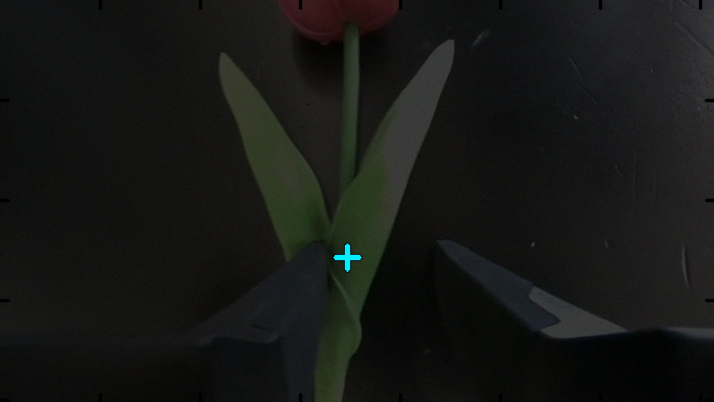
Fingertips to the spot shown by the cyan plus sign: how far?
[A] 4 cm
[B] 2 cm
[B]
